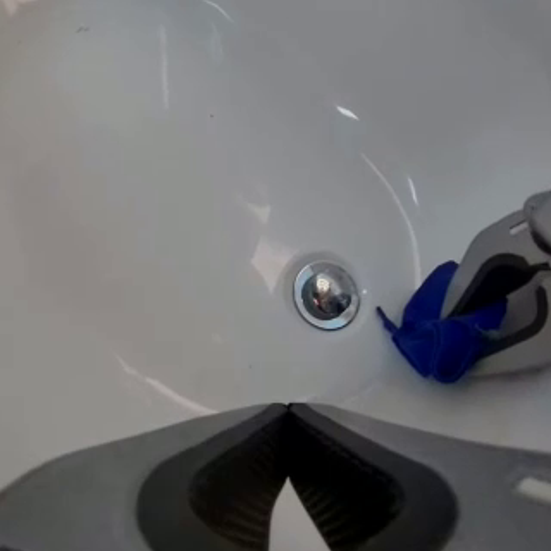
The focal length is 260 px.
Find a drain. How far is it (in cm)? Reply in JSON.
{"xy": [326, 293], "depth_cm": 25.8}
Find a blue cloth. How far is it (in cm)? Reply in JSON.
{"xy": [439, 348], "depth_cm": 17.7}
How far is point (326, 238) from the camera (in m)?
0.269
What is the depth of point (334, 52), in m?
0.257
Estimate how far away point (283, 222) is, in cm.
26.1
